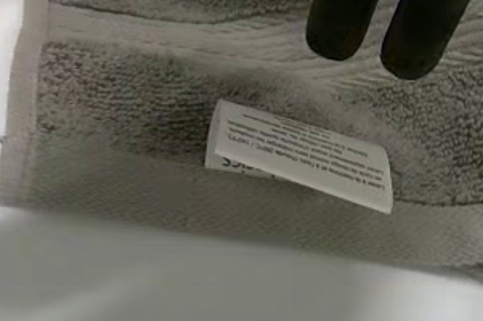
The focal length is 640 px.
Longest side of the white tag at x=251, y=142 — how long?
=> Taking its longest dimension, the white tag at x=251, y=142 measures about 1.8 inches.
